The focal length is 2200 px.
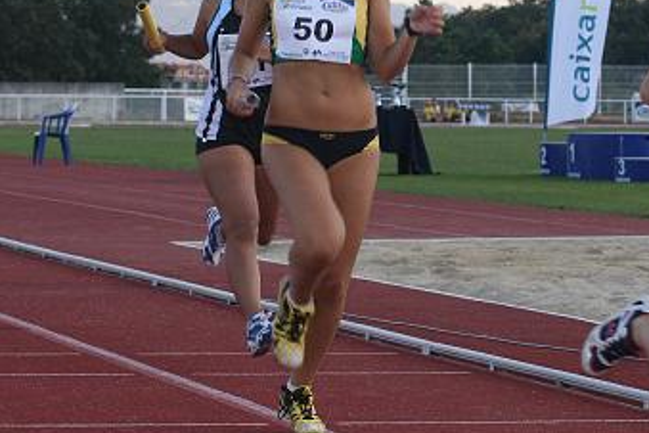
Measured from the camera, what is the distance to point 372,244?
61.2 feet

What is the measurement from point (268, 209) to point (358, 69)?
2.46m

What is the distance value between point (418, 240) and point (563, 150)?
14.8 meters

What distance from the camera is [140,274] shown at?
1493 cm

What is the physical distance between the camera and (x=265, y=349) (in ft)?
30.8

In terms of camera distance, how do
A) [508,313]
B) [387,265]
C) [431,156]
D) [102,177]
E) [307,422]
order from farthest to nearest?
[431,156] > [102,177] > [387,265] > [508,313] > [307,422]

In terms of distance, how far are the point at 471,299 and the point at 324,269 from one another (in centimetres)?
576

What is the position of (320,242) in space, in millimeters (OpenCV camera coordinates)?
(-14, 94, 8021)

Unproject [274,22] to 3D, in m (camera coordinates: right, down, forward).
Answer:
(-0.18, -0.72, 8.17)

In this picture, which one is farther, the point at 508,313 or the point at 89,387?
the point at 508,313

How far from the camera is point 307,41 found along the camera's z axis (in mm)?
8095

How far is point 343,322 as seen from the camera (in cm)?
1204

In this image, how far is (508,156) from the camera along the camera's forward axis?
144 feet

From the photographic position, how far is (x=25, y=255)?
17289 millimetres

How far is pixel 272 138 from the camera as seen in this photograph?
819 cm

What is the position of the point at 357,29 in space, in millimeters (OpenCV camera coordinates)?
(121, -692, 8136)

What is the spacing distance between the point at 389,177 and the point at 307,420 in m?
25.1

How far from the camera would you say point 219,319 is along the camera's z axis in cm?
1251

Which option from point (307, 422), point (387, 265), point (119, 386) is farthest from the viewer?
point (387, 265)

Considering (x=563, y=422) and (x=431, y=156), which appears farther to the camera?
(x=431, y=156)

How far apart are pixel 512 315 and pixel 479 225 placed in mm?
8769

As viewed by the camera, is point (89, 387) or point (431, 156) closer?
point (89, 387)

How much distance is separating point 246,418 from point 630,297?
224 inches
